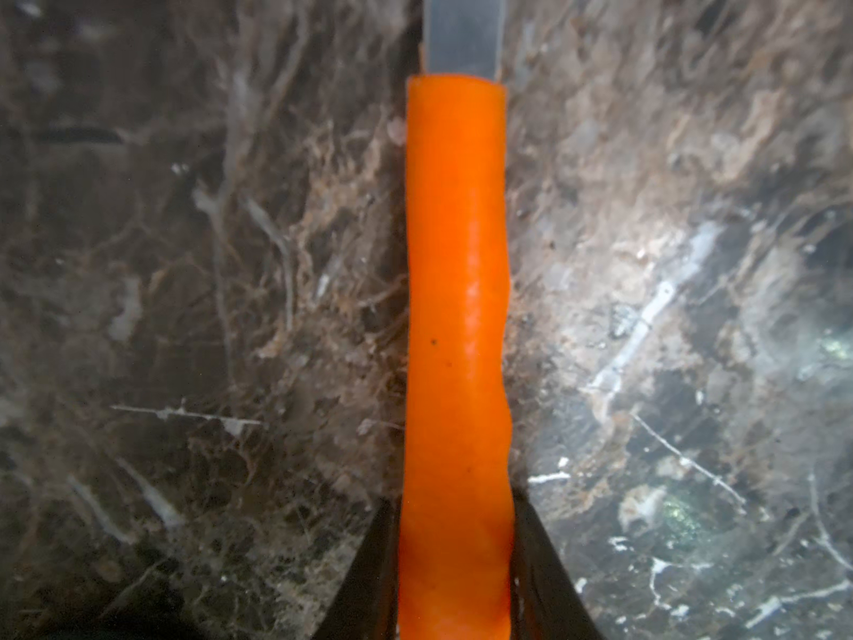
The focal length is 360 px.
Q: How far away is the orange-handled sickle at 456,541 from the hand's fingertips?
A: ~23 mm
